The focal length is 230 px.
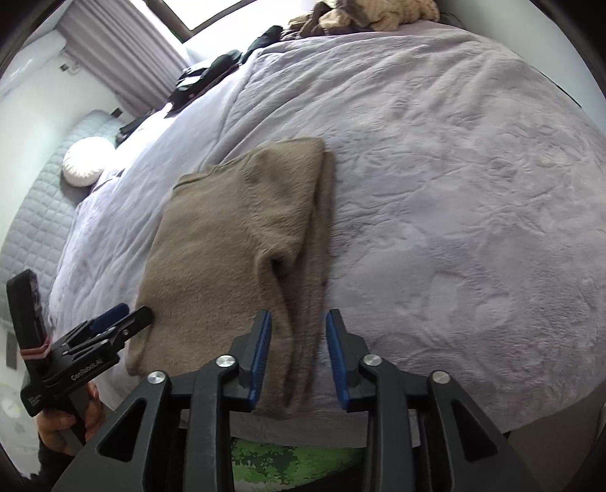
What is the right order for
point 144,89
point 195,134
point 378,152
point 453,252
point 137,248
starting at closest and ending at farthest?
1. point 453,252
2. point 378,152
3. point 137,248
4. point 195,134
5. point 144,89

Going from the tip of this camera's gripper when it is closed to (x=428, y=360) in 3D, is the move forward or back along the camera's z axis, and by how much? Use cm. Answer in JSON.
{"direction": "back", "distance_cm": 2.5}

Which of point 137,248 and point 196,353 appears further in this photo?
point 137,248

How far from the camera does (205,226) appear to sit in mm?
217

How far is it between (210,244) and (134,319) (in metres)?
0.105

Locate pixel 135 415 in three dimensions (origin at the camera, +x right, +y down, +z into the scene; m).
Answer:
(-0.051, 0.049, 0.047)

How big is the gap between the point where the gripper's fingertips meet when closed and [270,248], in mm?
49

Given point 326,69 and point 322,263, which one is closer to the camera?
point 322,263

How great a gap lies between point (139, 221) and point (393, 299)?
46.3 cm

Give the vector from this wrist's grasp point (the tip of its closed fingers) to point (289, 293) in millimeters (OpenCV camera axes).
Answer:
(-6, -15, 20)

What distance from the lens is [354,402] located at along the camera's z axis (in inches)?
2.51

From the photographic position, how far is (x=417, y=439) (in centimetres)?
8.7

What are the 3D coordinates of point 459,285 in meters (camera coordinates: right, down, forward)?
(0.099, 0.016, 0.117)

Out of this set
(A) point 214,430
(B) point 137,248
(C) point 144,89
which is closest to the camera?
(A) point 214,430

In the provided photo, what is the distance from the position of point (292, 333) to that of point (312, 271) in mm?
47

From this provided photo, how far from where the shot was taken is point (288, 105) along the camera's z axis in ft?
1.130

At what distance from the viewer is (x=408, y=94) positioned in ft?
0.790

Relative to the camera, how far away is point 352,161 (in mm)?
225

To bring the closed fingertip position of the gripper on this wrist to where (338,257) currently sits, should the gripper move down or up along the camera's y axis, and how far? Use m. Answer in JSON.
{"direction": "up", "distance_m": 0.038}

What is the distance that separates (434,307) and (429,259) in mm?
35

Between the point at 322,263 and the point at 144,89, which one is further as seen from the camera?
the point at 144,89

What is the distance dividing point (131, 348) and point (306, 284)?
200 mm

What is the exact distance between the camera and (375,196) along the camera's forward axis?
0.627 ft

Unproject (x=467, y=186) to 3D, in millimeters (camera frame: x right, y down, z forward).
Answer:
(142, -61, 150)

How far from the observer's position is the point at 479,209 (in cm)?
13.4

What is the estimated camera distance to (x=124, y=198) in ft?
1.588

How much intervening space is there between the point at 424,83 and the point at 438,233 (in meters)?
0.279
